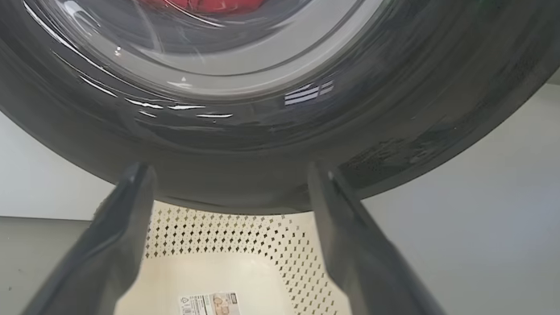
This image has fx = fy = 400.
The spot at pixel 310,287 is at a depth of 55.0 centimeters.
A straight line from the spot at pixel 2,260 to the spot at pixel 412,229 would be 70.4 centimeters long.
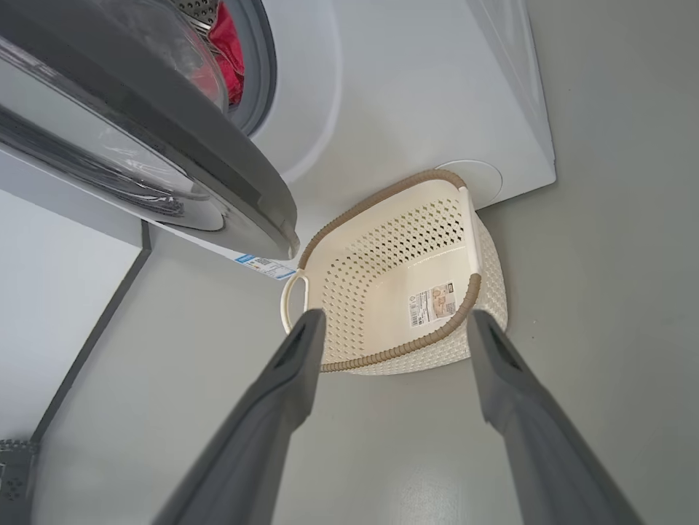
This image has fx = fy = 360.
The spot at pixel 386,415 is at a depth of 53.6 centimeters.
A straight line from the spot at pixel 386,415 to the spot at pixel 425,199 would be 33.1 centimeters long.
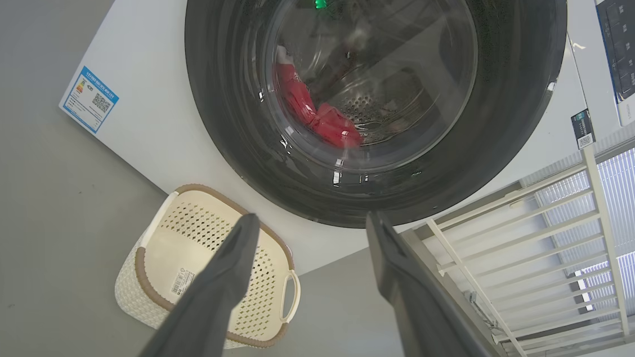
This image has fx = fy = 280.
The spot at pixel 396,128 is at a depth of 51.0 centimeters.
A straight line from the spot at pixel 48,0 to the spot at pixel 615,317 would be 324.0 centimeters long.
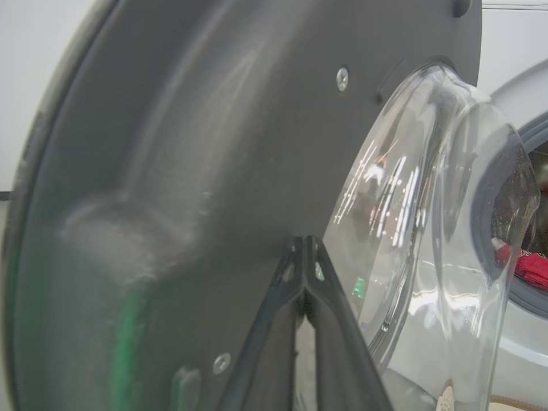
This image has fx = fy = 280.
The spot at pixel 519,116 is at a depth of 33.4 centimeters.
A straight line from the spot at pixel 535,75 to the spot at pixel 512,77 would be 2.5 centimeters long.
